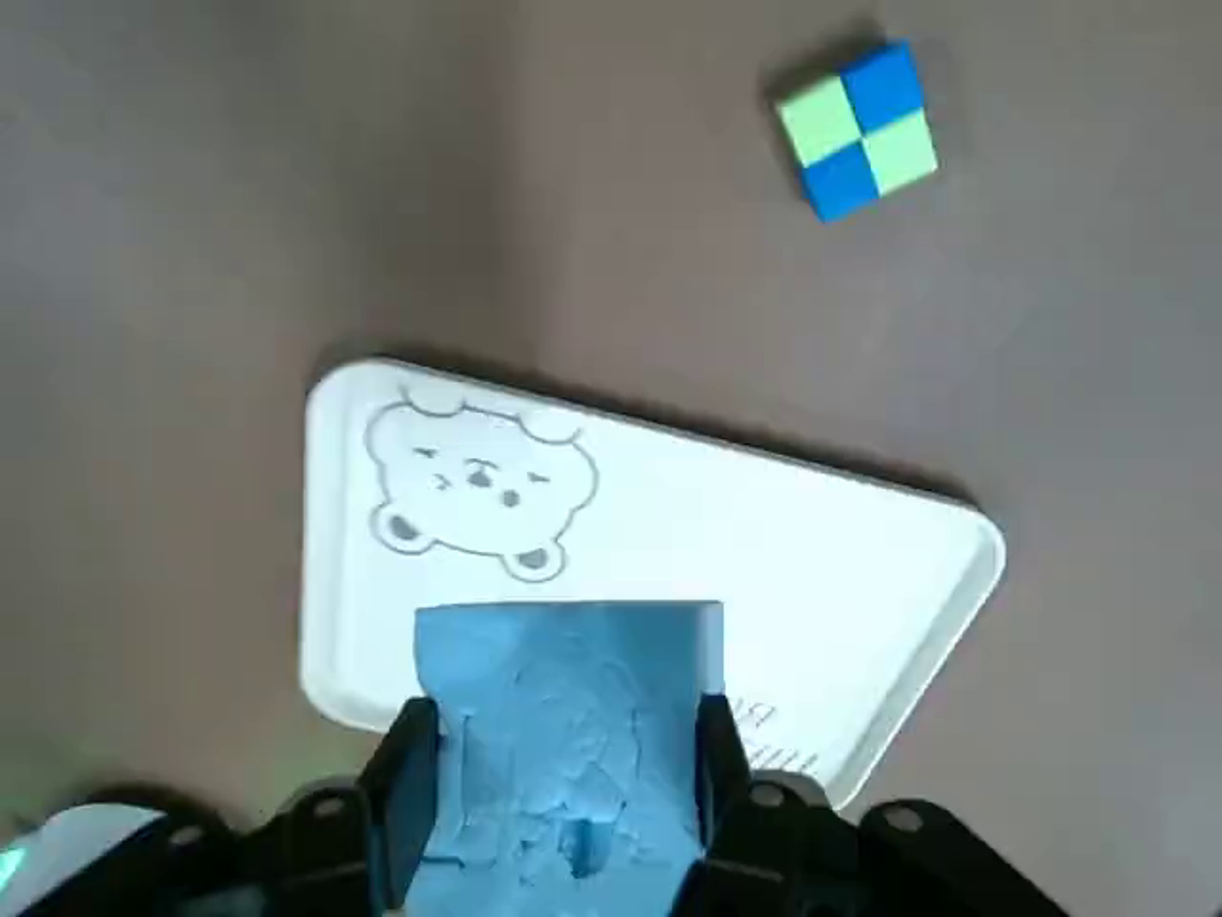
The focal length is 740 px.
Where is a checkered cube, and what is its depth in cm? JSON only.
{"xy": [854, 125], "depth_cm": 23.4}
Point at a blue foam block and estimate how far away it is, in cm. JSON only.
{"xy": [566, 807], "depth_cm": 13.6}
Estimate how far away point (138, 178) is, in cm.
27.5
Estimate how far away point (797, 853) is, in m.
0.093
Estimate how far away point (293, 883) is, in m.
0.083
